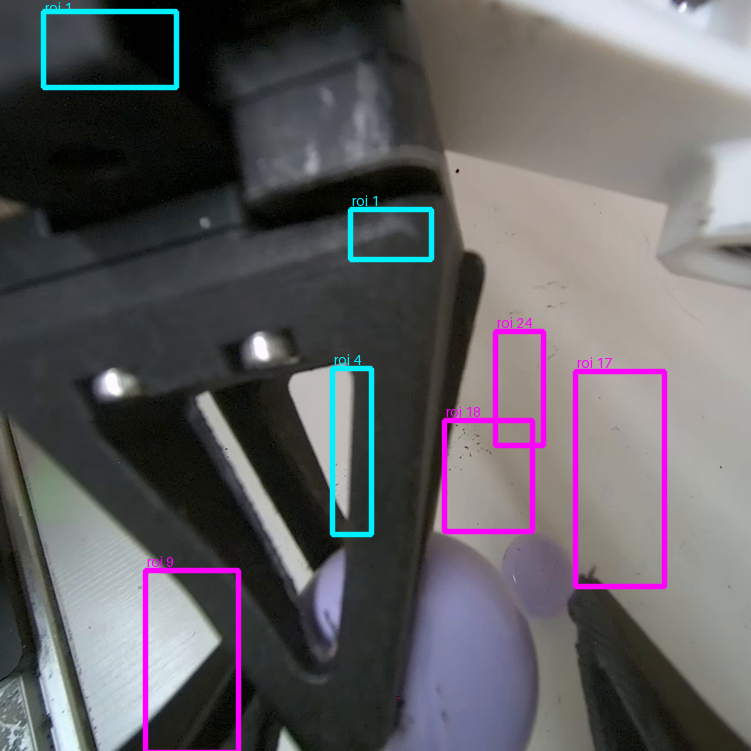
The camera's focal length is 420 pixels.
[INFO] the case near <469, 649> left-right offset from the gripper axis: Right by 0.7 cm.
